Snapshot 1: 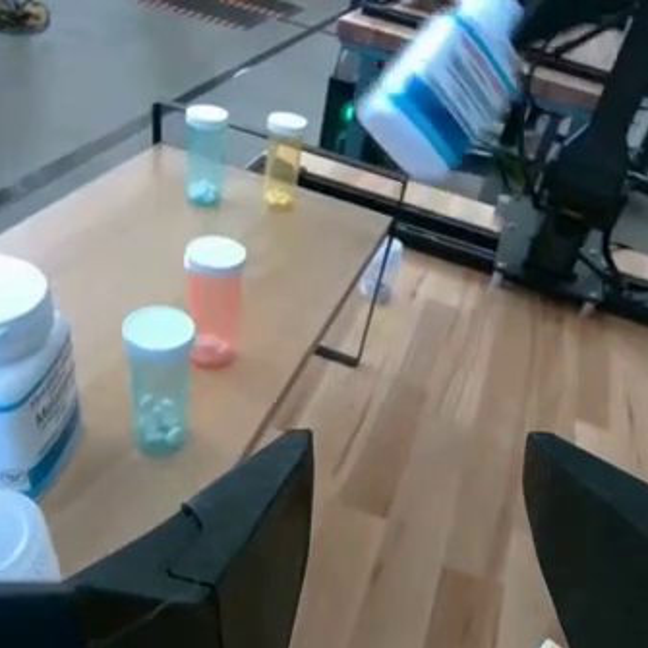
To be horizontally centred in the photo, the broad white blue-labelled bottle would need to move left.
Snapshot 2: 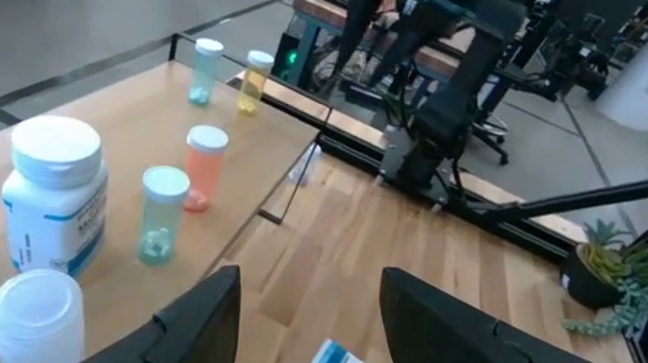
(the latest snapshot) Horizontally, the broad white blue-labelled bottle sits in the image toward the left.
